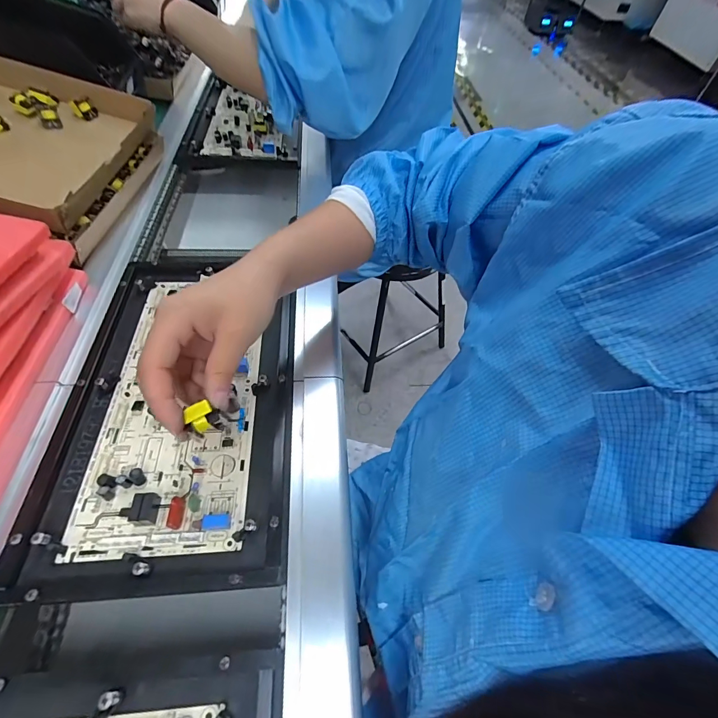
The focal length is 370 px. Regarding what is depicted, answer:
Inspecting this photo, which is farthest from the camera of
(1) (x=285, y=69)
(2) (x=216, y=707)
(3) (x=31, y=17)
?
(3) (x=31, y=17)

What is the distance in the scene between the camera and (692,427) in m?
0.141

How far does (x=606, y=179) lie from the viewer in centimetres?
20.5

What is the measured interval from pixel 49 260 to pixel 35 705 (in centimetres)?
33.8

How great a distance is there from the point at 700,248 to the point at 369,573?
0.309 meters

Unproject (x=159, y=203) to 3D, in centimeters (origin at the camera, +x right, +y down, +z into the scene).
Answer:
(-28.3, -22.2, 52.8)

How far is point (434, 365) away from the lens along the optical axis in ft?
4.309

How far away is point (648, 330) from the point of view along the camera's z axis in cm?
16.5

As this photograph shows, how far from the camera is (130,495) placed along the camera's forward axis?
0.297 metres

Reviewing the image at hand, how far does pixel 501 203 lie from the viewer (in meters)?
0.266

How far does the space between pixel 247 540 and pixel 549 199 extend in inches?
12.49

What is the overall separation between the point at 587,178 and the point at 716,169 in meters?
0.054

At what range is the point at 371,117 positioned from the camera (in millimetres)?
583

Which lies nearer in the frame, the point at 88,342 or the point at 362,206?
the point at 362,206

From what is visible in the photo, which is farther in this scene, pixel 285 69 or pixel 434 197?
pixel 285 69

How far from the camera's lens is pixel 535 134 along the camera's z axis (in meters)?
0.263

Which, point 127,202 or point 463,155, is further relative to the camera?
point 127,202

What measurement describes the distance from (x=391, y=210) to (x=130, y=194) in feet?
1.210

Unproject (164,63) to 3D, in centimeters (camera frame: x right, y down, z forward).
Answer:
(-36.9, -56.2, 70.6)

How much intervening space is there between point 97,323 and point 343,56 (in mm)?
461

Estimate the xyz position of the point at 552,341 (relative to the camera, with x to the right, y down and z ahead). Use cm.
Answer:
(10.4, -0.9, 20.0)

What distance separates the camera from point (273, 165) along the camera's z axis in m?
0.605

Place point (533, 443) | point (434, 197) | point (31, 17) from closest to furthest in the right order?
point (533, 443) → point (434, 197) → point (31, 17)
